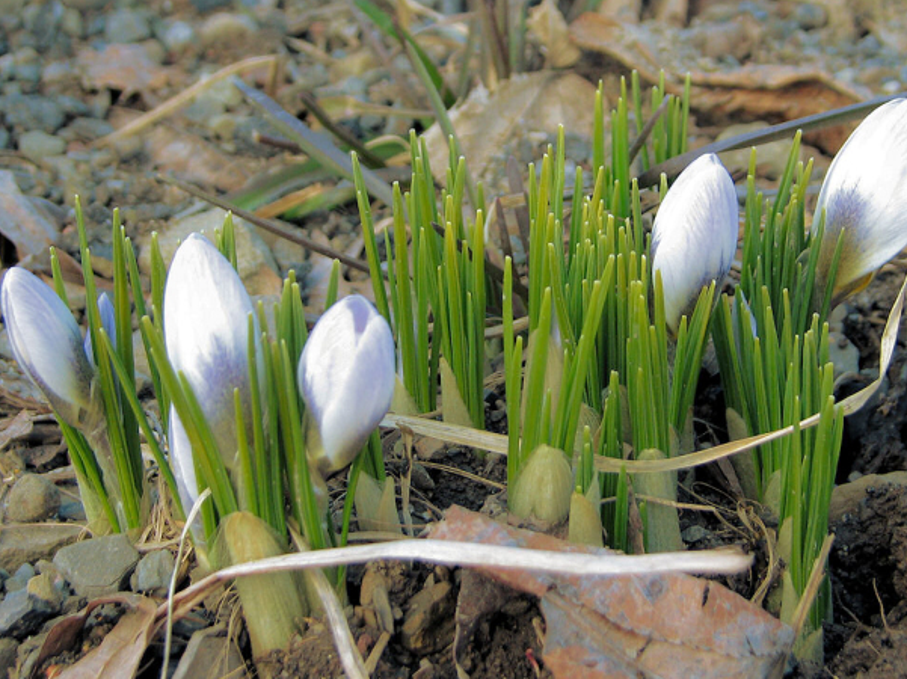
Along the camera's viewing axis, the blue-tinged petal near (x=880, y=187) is 24.1 centimetres out.
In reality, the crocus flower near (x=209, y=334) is 1.2 centimetres wide.
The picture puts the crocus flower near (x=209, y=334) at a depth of 20.5 centimetres.
